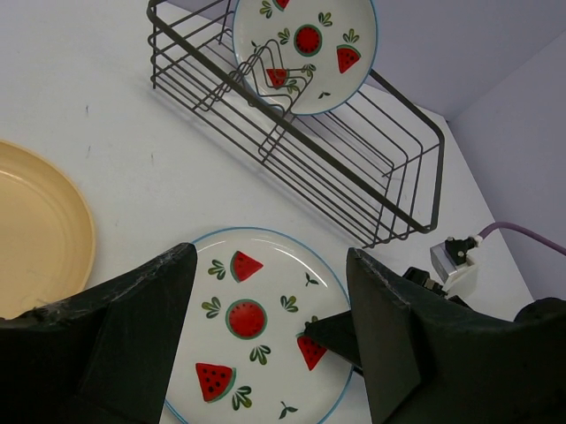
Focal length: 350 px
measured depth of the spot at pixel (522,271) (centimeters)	74.5
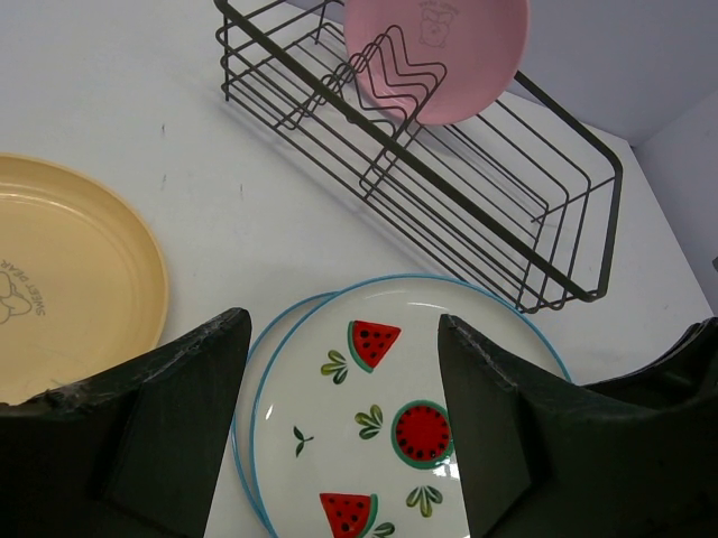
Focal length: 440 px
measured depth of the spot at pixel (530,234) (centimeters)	55.2
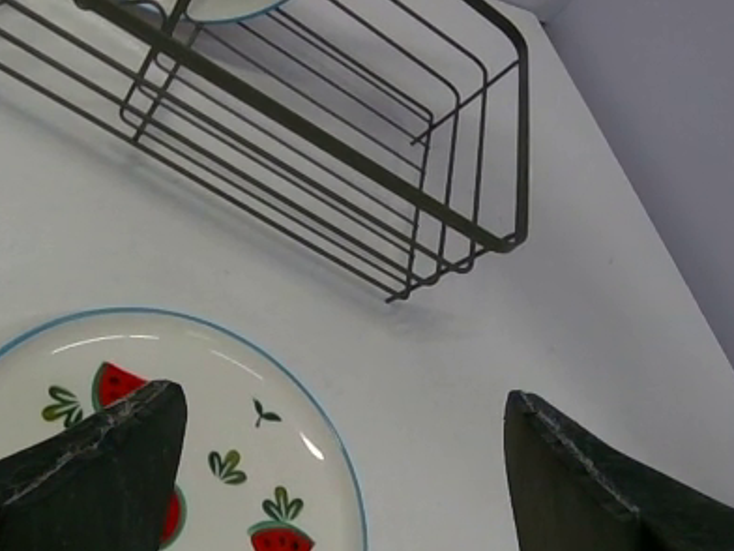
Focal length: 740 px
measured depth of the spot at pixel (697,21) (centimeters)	82.8
